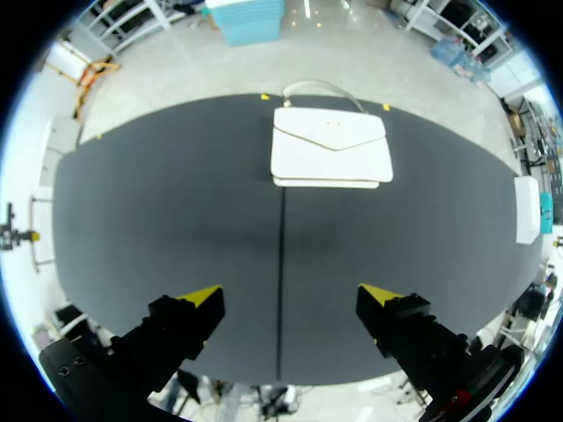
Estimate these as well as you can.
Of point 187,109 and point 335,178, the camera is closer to point 335,178.
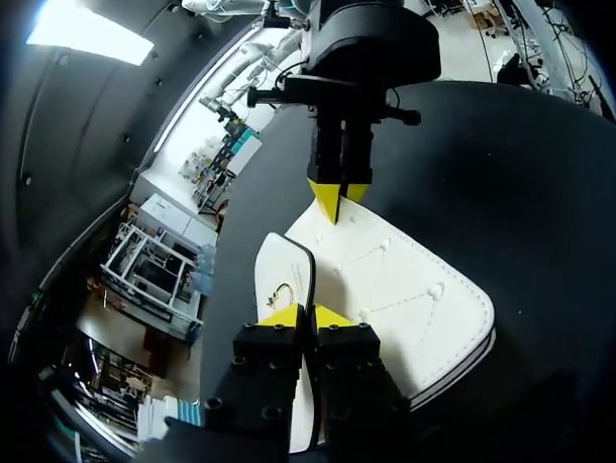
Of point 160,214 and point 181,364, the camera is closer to point 181,364.
